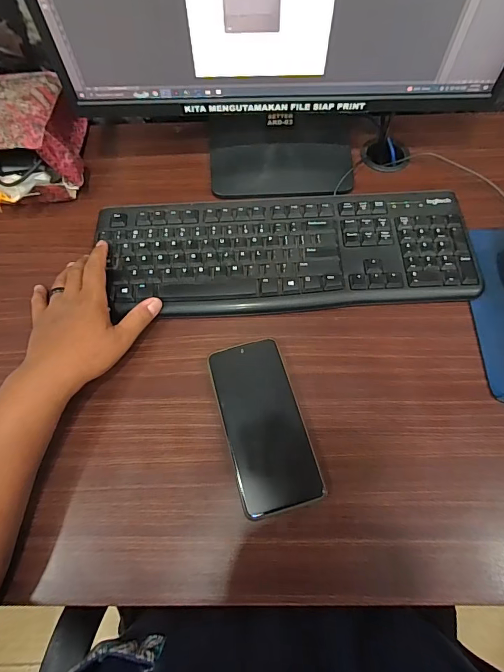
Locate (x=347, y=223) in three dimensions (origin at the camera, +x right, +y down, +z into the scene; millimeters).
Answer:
(113, -133, 458)

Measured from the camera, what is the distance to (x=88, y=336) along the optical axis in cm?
37.1

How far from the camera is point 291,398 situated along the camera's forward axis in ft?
1.261

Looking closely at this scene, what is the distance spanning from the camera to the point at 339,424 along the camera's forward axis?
38.3 cm

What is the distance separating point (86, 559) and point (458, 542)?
1.070 feet

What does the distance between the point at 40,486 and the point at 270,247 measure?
0.342 metres

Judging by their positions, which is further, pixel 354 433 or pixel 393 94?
pixel 393 94

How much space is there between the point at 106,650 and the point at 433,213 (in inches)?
20.24

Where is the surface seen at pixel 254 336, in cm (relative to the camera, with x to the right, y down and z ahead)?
(0.3, 0.0, 42.3)

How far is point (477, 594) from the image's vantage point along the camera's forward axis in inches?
12.50

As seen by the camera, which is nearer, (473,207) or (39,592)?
(39,592)

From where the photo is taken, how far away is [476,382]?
39.8 cm

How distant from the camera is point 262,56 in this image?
1.351ft

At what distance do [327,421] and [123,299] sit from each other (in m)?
0.257

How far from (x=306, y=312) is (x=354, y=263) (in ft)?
0.254

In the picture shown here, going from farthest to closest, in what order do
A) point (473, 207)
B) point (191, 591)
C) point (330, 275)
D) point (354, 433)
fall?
point (473, 207) > point (330, 275) > point (354, 433) > point (191, 591)

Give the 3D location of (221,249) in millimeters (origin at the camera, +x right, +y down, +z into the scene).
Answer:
(-36, -101, 450)

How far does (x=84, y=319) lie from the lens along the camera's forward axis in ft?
1.240

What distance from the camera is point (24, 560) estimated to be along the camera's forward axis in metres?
0.342

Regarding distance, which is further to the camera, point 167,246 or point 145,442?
point 167,246

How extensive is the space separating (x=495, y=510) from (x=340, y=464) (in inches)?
5.55

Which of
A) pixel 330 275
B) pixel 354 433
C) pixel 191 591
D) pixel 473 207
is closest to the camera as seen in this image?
pixel 191 591

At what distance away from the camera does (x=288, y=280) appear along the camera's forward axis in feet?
1.415
